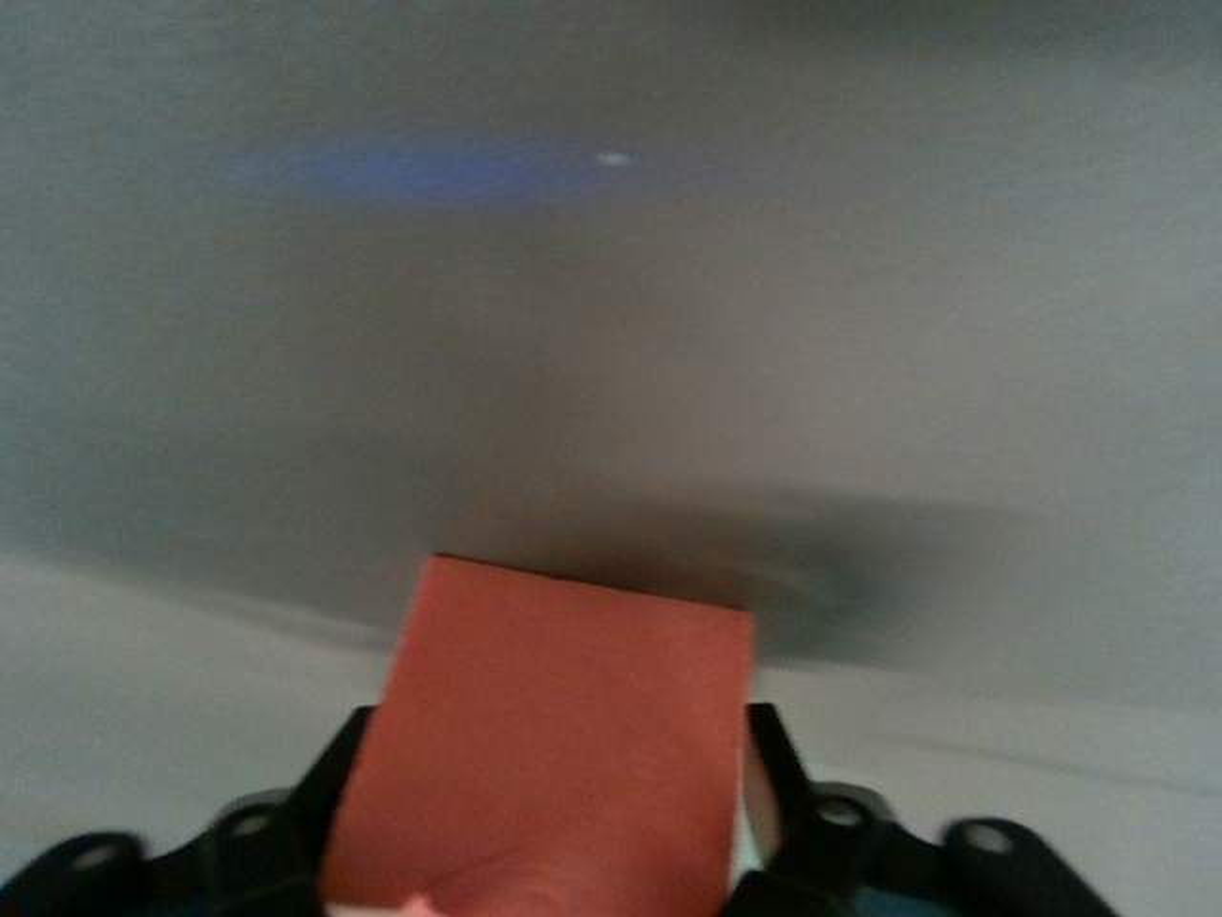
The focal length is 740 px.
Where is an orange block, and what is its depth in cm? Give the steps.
Location: (545, 772)
Endpoints: (368, 726), (737, 775)
Size in pixels = √((737 - 368)² + (775 - 726)²) = 372 px
Physical size ≈ 5.8 cm
Distance from the camera = focal length × physical size / size in pixels = 740 × 5.8 / 372 = 11.5 cm
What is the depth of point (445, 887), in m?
0.102
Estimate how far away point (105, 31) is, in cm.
7.8
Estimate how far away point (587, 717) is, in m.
0.118
